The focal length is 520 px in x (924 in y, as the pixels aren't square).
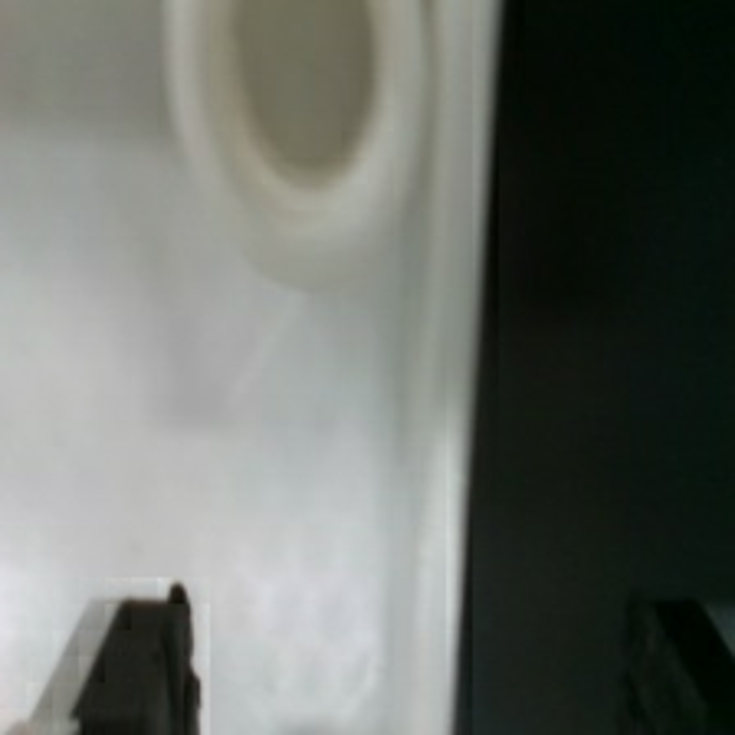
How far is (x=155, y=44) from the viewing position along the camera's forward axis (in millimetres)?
133

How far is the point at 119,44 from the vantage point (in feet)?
0.43

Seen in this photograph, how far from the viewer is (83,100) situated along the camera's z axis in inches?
5.32
